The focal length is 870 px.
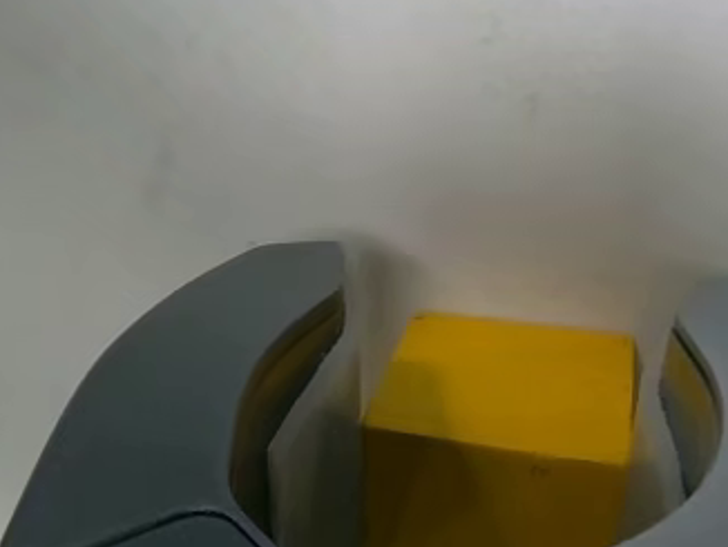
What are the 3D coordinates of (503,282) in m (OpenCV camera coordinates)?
(0.025, 0.002, 0.156)

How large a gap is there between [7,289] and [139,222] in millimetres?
39

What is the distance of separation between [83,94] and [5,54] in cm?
1.6

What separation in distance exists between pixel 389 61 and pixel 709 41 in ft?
0.158

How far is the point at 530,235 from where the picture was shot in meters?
0.152

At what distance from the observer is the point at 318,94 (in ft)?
0.496

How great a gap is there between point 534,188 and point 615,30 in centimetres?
2.7

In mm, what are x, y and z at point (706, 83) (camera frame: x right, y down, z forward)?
(51, -28, 136)

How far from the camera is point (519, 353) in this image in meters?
0.144

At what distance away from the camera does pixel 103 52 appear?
15.8cm

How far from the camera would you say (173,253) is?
0.171 metres

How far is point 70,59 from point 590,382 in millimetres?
107

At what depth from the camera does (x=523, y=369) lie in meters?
0.138

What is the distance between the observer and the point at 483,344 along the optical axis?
0.485ft

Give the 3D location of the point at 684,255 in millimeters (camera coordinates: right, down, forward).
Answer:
(53, -3, 146)

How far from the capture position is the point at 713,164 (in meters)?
0.140

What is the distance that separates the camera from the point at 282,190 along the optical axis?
0.525 feet
